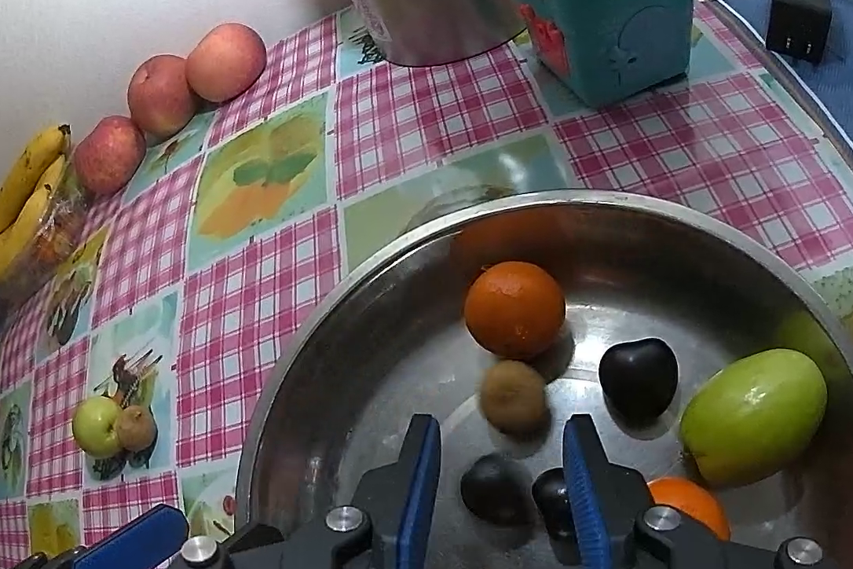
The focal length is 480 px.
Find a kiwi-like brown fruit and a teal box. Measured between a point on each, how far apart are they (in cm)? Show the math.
Kiwi-like brown fruit: pixel (510, 394), depth ≈ 16.7 cm
Teal box: pixel (606, 8), depth ≈ 17.8 cm
Gap across the image ≈ 16.7 cm
Depth gap = 17.8 − 16.7 = 1.1 cm
Total distance = √(gap across the image² + depth gap²) = √(16.7² + 1.1²) = 16.7 cm
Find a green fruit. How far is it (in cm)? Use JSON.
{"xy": [755, 416], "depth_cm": 12.6}
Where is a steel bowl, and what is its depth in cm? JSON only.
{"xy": [388, 348], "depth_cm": 19.7}
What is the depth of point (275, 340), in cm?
22.6
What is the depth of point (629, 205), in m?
0.17
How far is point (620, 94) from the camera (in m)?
0.23
